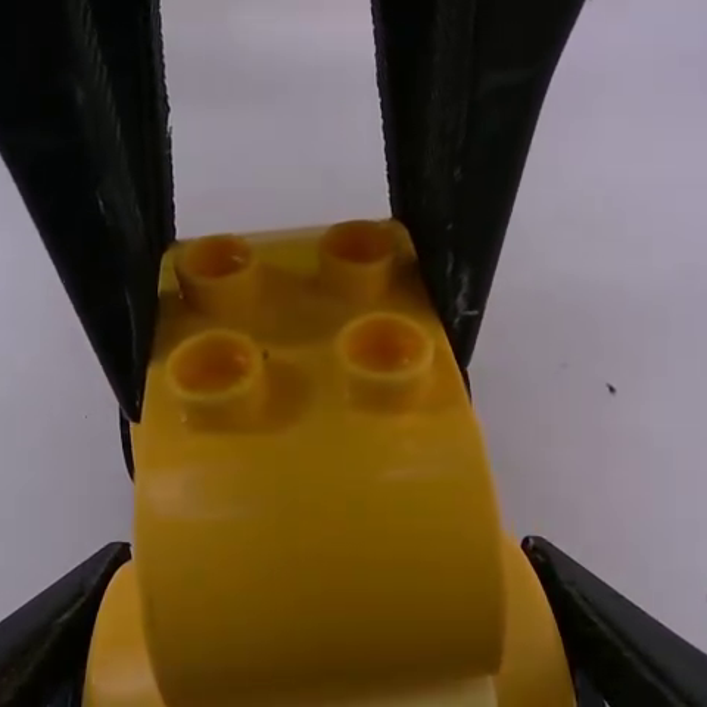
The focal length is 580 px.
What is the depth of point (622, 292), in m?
0.158
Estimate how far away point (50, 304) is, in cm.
15.4
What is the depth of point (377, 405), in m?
0.058
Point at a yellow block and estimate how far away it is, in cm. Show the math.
Position in the image: (320, 545)
Edges: (136, 485), (483, 449)
Size in the image = √((483 - 136)² + (485 - 449)²) = 349 px
Real size ≈ 3.4 cm
Depth = focal length · real size / size in the image = 580 · 3.4 / 349 = 5.7 cm
